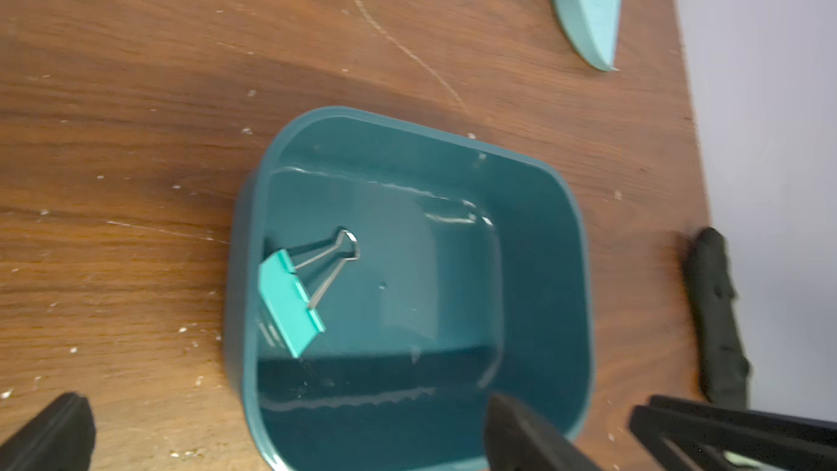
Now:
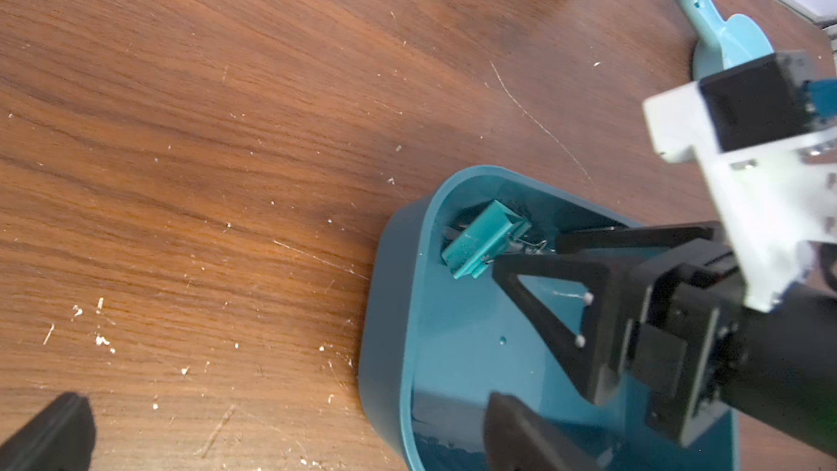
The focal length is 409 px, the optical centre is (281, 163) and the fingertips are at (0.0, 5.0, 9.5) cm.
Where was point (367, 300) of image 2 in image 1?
[227, 268]
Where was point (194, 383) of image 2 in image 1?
[22, 406]
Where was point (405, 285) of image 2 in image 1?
[244, 253]
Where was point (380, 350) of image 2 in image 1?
[234, 324]
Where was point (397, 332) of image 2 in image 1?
[241, 304]
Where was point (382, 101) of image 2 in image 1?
[226, 41]
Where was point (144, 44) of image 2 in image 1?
out of view
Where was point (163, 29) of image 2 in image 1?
out of view
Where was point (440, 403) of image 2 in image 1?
[310, 365]
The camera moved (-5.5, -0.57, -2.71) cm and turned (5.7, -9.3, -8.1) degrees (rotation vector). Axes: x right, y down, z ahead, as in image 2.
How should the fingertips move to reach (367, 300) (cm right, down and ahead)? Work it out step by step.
Match in image 1: (227, 268)
Lens distortion: small
With the camera's turn undone = (227, 268) rotated by (-5.7, 9.3, 8.1) degrees = (275, 307)
Parallax in x = 275 - 367 = -92 px
Pixels from centre = 275 - 281 = -6 px
Depth = (focal length * move right - pixels from centre * move ahead) / parallax = (409 * (-5.5) - (-6) * (-2.71)) / (-92) = (-2249.5 - 16.26) / (-92) = -2265.76 / (-92) = 24.6 cm
Right of the camera ~ 5.2 cm
Down from the camera ~ 7.7 cm
From the fingertips = (right, down, depth) - fingertips = (5.2, 7.7, 24.6) - (0.0, 5.0, 9.5) = (5.2, 2.7, 15.1) cm
If I closed now, would that point be between the fingertips? no
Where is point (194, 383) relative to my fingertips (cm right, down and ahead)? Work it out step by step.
Match in image 1: (22, 406)
Lens distortion: small
With the camera's turn undone = (22, 406) rotated by (-5.7, 9.3, 8.1) degrees = (63, 404)
Parallax in x = 63 - 194 = -131 px
Pixels from centre = 63 - 281 = -218 px
Depth = (focal length * move right - pixels from centre * move ahead) / parallax = (409 * (-5.5) - (-218) * (-2.71)) / (-131) = (-2249.5 - 590.78) / (-131) = -2840.28 / (-131) = 21.7 cm
Right of the camera ~ -4.6 cm
Down from the camera ~ 10.9 cm
From the fingertips = (right, down, depth) - fingertips = (-4.6, 10.9, 21.7) - (0.0, 5.0, 9.5) = (-4.6, 5.9, 12.2) cm
If I closed now, would that point be between the fingertips? no
